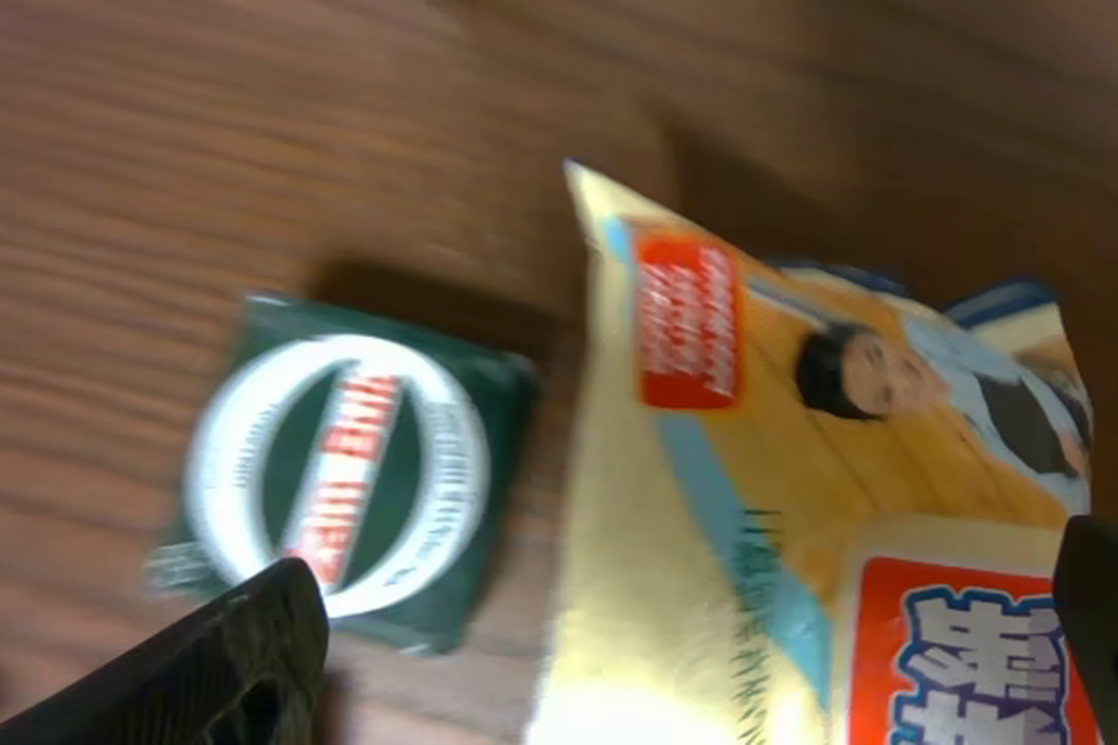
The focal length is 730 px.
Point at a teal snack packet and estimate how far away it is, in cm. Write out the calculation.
Location: (349, 469)
Edge pixels: (195, 433), (499, 516)
Apparent size = sqrt((499 - 195)^2 + (516 - 433)^2) = 315 px
Physical size: about 6.3 cm
Depth = focal length * physical size / apparent size = 730 * 6.3 / 315 = 14.6 cm
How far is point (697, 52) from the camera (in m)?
0.195
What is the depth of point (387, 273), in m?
0.178
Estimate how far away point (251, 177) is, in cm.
17.8
